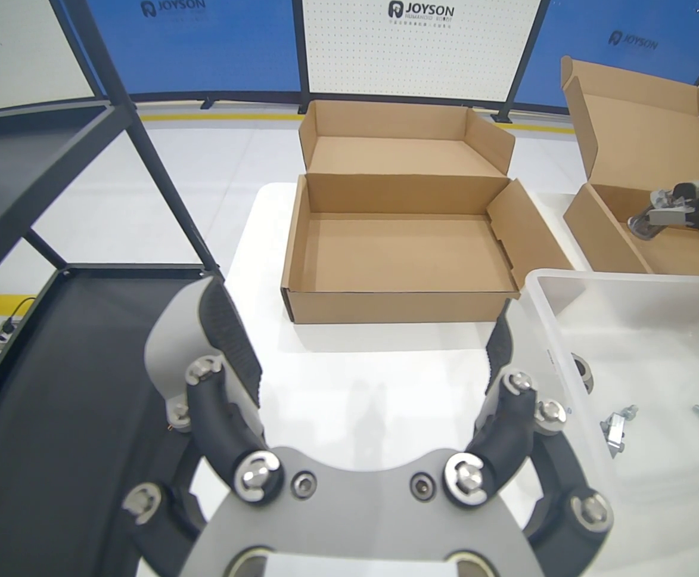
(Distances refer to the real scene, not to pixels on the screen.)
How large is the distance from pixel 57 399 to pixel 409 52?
6.880 feet

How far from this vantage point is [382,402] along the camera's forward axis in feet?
0.939

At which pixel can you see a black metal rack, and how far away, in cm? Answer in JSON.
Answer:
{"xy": [62, 342], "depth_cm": 50.1}

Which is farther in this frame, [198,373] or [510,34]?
[510,34]

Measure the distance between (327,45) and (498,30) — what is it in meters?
0.964

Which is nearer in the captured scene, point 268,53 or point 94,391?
point 94,391

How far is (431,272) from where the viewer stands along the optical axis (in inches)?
15.21

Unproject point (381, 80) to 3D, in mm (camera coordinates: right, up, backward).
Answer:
(192, 1271, -1701)

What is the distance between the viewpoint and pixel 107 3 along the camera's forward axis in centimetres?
129.2

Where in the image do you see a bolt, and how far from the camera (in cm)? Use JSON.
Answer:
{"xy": [630, 412], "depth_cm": 28.1}

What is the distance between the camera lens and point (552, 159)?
173.2 cm

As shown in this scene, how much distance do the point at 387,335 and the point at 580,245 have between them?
0.350 meters

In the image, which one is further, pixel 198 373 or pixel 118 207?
pixel 118 207

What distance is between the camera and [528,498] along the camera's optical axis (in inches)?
9.39

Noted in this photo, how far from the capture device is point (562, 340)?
231 mm

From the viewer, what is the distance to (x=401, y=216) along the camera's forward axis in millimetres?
451

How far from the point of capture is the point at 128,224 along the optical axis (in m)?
1.210

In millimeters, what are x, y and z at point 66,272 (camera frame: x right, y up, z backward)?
(-614, 34, -586)

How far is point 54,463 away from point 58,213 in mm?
1417
